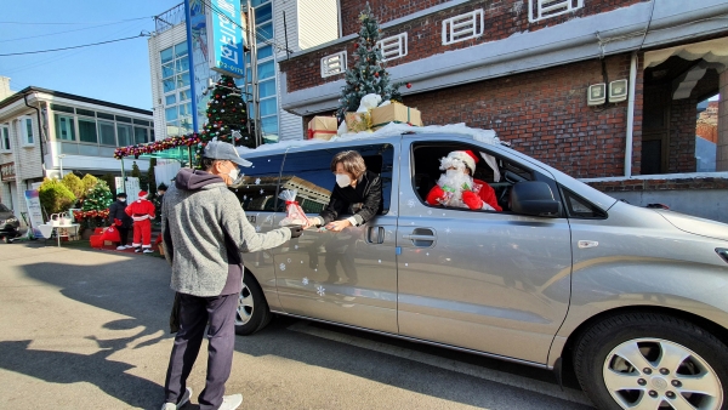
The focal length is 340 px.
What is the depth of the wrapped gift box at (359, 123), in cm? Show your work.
Edge pixels: (344, 120), (371, 120)
True span ≈ 34.8 cm
Apparent span = 371 − 344 = 27 px
Distance from the camera = focal length × true span / apparent span = 340 × 34.8 / 27 = 438.2 cm
